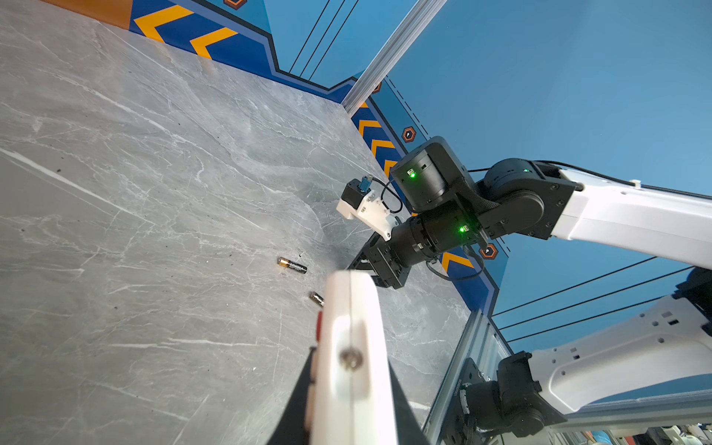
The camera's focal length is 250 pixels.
Input: what depth is the spot at pixel <99, 128> at
Output: 0.285 metres
Input: How far is the spot at pixel <104, 250> located from the spot at pixel <99, 128>?
Output: 0.146 metres
Input: In the actual world, the spot at pixel <633, 202> is how far from the spot at pixel <260, 408>?
Output: 0.403 metres
